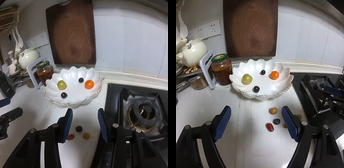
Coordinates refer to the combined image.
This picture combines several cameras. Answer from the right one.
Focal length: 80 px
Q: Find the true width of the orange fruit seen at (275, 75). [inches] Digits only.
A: 1.8
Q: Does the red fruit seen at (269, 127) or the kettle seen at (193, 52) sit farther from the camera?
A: kettle
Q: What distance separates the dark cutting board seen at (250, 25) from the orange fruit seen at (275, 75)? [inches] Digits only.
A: 10.9
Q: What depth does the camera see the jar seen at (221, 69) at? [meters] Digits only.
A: 0.334
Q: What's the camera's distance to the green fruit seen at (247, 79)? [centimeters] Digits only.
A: 37.0
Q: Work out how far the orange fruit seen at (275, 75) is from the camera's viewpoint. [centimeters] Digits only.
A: 39.8
